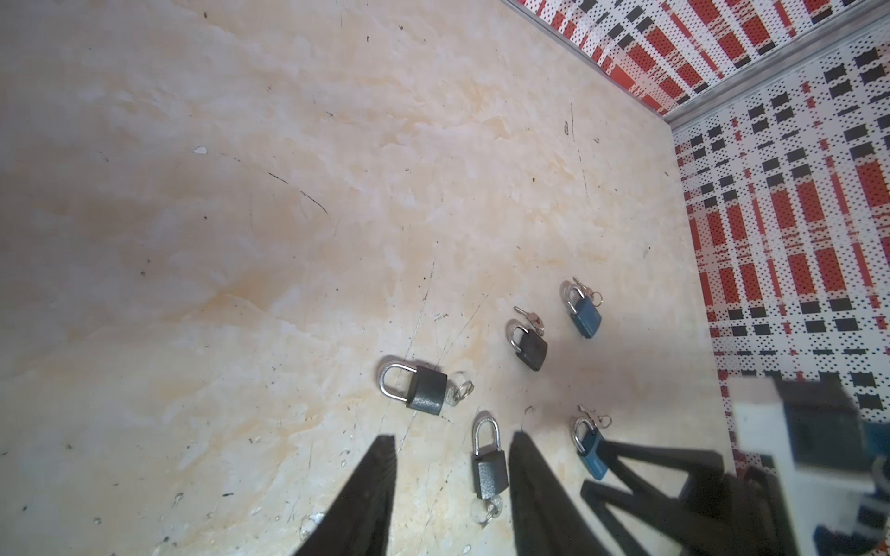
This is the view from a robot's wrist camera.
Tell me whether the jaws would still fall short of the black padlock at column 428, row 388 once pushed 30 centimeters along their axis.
Nope.
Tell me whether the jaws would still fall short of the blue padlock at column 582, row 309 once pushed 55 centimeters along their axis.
Nope.
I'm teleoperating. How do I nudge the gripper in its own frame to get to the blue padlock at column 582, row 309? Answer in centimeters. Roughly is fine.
Right: 16 centimeters; down: 12 centimeters; forward: 26 centimeters.
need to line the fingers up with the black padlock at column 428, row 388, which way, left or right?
Left.
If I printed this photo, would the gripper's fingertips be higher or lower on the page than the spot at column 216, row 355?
Lower.
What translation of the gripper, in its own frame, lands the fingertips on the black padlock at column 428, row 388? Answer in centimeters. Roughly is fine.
Left: 2 centimeters; down: 10 centimeters; forward: 13 centimeters.
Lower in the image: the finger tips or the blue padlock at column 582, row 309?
The finger tips.
